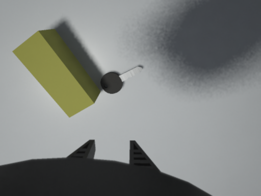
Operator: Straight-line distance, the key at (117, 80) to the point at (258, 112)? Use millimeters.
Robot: 157mm.
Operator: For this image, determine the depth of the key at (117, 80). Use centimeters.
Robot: 18cm.
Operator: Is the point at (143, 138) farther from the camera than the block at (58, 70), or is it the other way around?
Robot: The point at (143, 138).
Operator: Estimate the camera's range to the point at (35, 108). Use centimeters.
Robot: 20cm.
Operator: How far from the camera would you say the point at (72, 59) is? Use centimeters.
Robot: 16cm.
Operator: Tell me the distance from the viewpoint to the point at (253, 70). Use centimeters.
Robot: 17cm.
